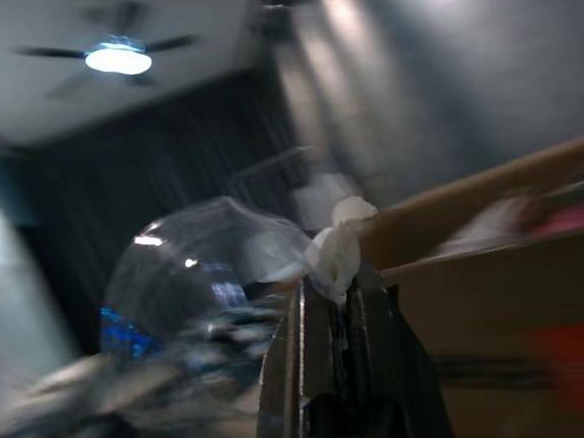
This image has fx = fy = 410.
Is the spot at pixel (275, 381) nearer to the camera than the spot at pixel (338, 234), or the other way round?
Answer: The spot at pixel (275, 381) is closer.
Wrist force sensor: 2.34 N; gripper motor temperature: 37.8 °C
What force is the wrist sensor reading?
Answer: The wrist force sensor reads 2.34 N.
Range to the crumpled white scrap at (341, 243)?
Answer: 3.7 inches or so.
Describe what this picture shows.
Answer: A dark gripper holds a crumpled white piece of material in a dim, blurry room, with a clear rounded plastic-looking object to the left, a cardboard box to the right, and a lit ceiling fan above.
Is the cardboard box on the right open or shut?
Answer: The cardboard box is open.
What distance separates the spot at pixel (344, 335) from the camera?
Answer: Around 3.1 inches.
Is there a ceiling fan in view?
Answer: Yes, there is a ceiling fan at the top left.
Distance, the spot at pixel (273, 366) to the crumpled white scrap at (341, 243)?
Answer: Somewhere around 1.2 inches.
